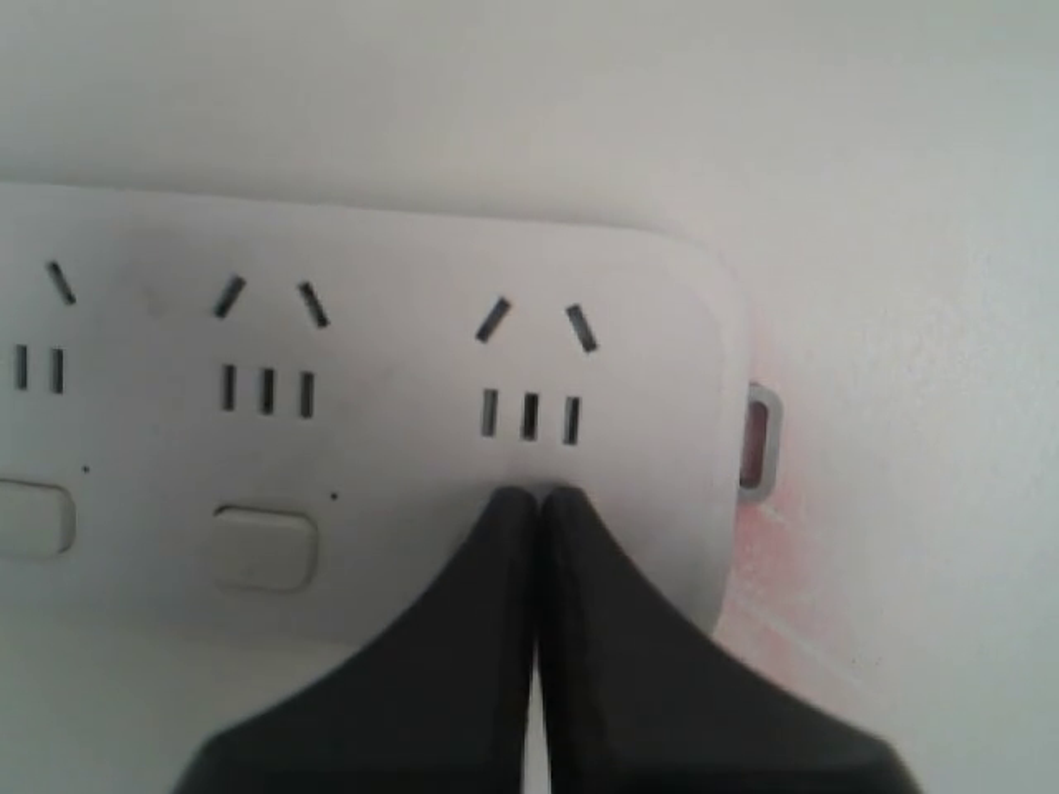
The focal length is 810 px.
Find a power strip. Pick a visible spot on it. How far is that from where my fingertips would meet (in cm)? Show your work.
Where the fingertips would meet: pixel (537, 591), depth ≈ 12.0 cm
Power strip: pixel (270, 404), depth ≈ 13.2 cm
Ahead = object depth - fingertip depth = 13.2 - 12.0 = 1.2 cm
Right of the fingertips ≈ -4.3 cm
Down from the fingertips ≈ -2.7 cm
Distance = sqrt(ahead^2 + right^2 + down^2) = sqrt(1.2^2 + (-4.3)^2 + (-2.7)^2) = 5.2 cm
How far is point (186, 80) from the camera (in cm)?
14.2
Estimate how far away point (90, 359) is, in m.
0.13
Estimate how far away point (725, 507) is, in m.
0.13
